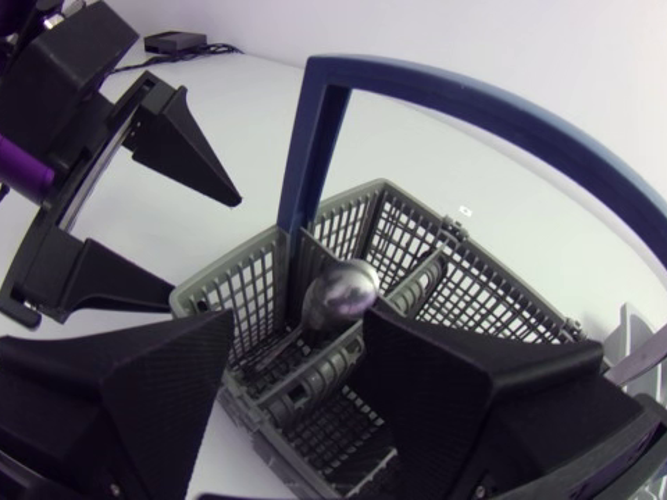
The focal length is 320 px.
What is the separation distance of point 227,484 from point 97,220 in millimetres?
305

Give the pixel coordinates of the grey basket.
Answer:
(481, 300)

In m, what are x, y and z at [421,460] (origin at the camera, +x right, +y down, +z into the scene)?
(0.026, 0.058, 0.071)

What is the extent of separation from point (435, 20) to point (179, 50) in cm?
72.6

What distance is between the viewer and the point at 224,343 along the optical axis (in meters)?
0.102

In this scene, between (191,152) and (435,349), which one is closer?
(435,349)

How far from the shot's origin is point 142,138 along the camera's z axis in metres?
0.149

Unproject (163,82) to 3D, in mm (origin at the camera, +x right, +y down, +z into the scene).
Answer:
(-97, -97, 145)

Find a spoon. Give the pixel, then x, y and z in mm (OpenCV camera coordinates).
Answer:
[341, 290], at (3, 18, 138)

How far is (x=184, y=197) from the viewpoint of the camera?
1.087ft

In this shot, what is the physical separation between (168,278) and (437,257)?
0.225m

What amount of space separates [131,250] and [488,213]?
1.451 ft

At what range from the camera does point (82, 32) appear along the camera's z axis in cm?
5.8

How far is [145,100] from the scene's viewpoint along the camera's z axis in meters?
0.133

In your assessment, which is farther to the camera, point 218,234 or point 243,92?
point 243,92

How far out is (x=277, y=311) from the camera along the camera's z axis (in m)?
0.201

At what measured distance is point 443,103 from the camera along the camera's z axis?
84 mm

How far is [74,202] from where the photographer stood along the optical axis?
9.9 centimetres

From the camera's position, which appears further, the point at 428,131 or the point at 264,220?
the point at 428,131
